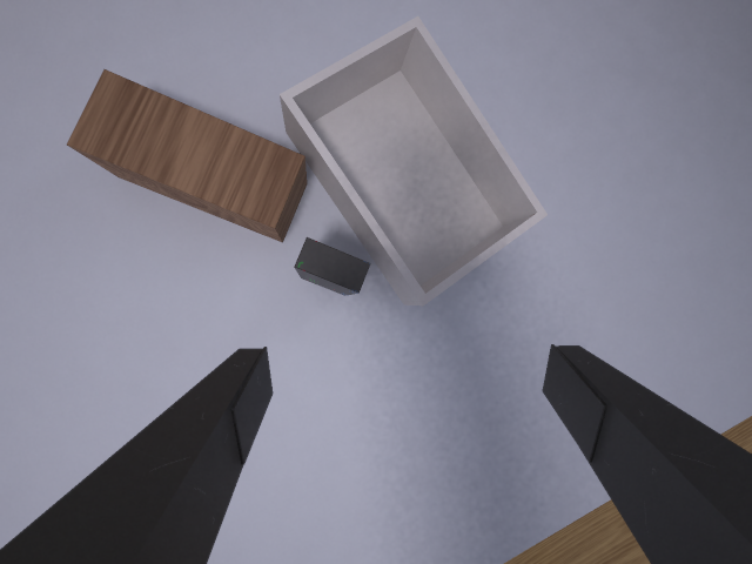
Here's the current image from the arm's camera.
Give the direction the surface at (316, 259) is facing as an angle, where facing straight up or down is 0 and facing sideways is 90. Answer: 0°
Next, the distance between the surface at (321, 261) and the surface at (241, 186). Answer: 11.7cm
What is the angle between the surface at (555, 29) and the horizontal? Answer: 0°
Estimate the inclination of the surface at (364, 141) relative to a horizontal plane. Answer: 0°
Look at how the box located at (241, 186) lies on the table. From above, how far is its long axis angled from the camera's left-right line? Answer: 21°
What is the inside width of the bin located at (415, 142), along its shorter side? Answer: 14.9cm
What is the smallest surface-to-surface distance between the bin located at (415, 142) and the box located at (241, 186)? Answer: 1.4cm
